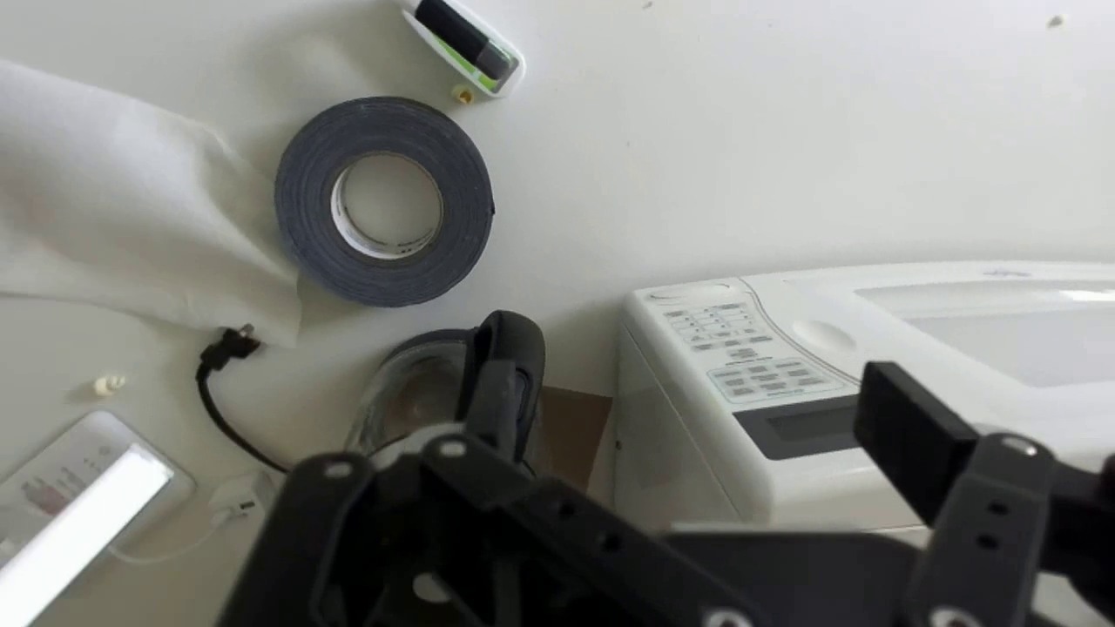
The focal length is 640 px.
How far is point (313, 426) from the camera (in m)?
0.56
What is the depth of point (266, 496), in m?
0.56
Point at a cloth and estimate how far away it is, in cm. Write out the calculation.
Position in the image: (141, 232)
Edge pixels: (126, 311), (165, 110)
Apparent size = √((165 - 126)² + (311 - 110)²) = 205 px
True size ≈ 15.7 cm
Depth = focal length × true size / apparent size = 640 × 15.7 / 205 = 49.0 cm
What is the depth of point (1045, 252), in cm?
59.2
